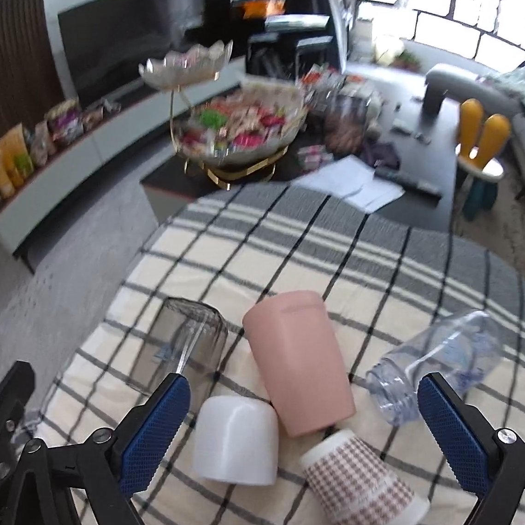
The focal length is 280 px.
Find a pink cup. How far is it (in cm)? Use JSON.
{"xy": [298, 363], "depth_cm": 20.3}
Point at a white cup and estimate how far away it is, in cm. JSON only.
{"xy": [235, 441], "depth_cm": 16.9}
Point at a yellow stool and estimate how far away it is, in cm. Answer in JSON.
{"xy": [481, 149], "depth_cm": 84.8}
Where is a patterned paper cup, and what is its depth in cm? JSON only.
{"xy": [361, 483], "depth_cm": 15.8}
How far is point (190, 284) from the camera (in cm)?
30.5
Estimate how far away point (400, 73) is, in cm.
273.0
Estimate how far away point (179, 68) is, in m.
0.344
